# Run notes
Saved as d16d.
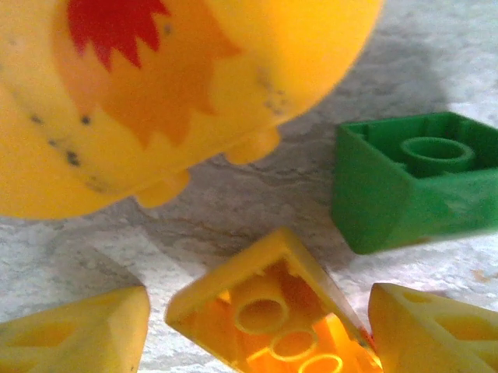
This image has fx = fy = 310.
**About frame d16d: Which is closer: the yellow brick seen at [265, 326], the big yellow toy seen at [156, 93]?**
The big yellow toy

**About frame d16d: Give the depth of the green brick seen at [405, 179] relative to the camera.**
About 2.0 inches

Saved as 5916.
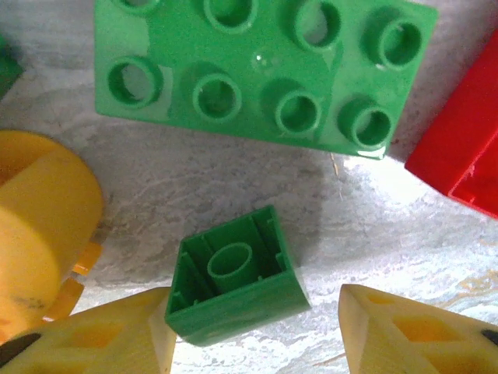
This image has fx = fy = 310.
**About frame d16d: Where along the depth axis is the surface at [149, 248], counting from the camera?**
About 3.3 inches

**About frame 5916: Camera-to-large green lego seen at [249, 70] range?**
About 2.3 inches

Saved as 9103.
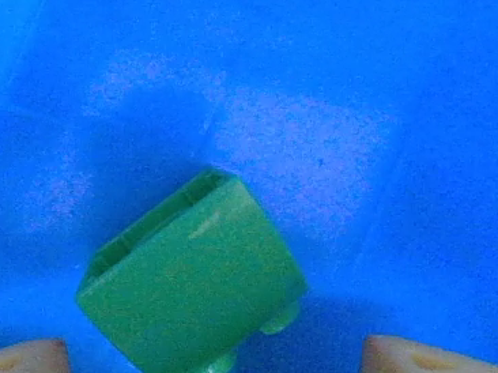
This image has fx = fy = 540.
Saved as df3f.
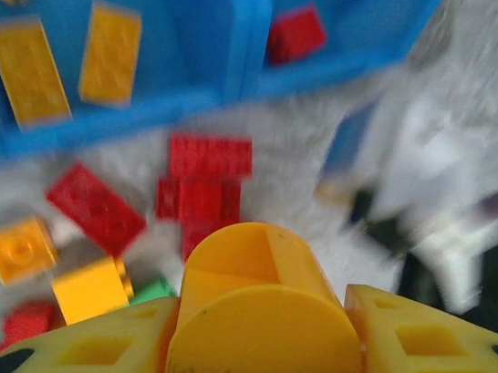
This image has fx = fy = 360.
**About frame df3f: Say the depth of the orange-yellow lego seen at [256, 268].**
About 3.3 inches

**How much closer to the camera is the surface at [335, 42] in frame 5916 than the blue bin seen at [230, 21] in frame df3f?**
5.3 inches

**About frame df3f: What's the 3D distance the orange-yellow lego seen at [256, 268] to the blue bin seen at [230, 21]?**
About 6.0 inches

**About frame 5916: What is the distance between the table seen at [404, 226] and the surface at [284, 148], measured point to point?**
About 2.0 inches

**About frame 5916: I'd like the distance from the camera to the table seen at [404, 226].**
About 4.0 inches

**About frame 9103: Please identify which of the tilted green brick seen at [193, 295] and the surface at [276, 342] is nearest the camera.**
The tilted green brick seen at [193, 295]

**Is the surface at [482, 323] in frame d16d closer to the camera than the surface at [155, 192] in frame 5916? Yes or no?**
Yes

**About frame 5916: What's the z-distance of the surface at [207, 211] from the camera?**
About 3.7 inches

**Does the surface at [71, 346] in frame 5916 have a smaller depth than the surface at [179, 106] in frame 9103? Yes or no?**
Yes

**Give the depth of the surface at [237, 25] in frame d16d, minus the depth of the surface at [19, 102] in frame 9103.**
-2.7 inches

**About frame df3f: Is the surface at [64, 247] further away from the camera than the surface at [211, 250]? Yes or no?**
Yes

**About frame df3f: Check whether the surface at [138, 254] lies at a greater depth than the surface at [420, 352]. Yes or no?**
Yes

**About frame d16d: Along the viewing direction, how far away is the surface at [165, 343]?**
About 4.1 inches

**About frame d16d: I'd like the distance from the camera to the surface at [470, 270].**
About 4.4 inches

